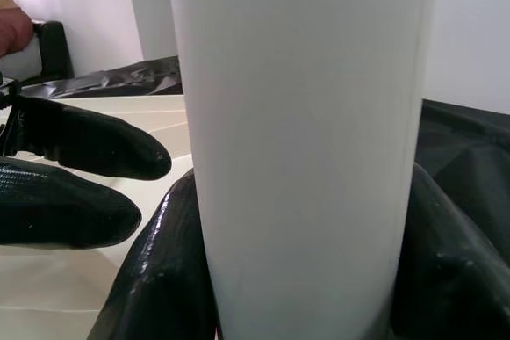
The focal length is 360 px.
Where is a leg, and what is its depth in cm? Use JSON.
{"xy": [302, 134], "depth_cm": 5.2}
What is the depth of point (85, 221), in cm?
10.7
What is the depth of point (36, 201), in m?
0.10
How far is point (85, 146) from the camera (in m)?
0.19
